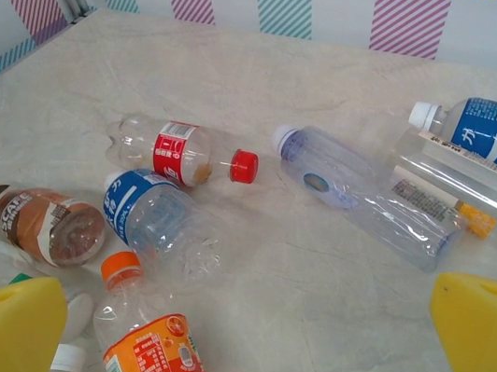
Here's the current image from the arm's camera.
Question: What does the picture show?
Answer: Several plastic bottles lie scattered on a pale surface, with yellow gripper fingers at the edges of the view.

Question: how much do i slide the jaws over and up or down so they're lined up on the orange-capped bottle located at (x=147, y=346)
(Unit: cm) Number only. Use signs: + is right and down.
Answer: (-6.1, 13.7)

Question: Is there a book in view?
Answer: No, there's no book.

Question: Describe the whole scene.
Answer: Clear plastic bottles with red, blue, brown and orange labels lie on a pale, faintly marbled surface. Yellow gripper fingers show at the lower left and right. Behind the surface is a white backdrop with striped patches in pink, purple and teal.

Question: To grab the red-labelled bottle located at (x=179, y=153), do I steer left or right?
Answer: left

